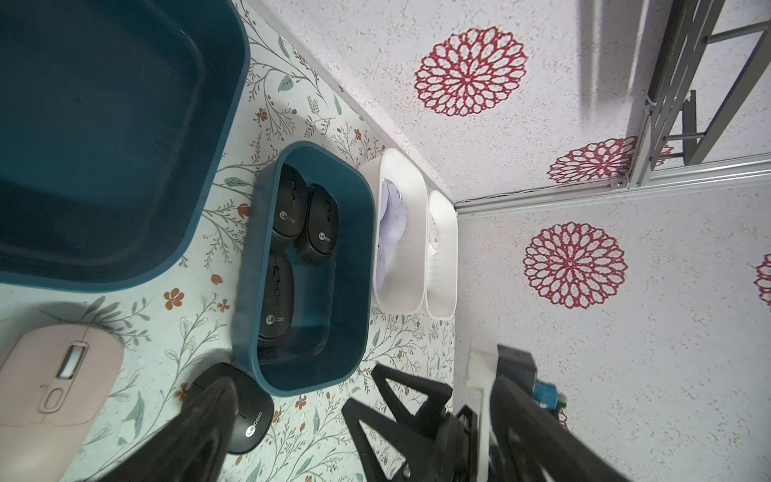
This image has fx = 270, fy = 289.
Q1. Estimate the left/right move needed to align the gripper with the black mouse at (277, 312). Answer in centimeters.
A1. 9.4 cm to the left

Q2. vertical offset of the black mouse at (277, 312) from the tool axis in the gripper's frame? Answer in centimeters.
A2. 10.4 cm down

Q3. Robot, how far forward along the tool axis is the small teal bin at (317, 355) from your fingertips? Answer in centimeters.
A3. 18.9 cm

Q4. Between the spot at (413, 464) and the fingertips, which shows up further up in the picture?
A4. the fingertips

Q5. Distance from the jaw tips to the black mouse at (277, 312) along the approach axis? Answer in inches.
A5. 6.2 in

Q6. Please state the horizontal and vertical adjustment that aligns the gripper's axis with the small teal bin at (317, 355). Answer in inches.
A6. 2.6 in to the left, then 7.9 in down

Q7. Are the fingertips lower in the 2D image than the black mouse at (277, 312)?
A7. yes

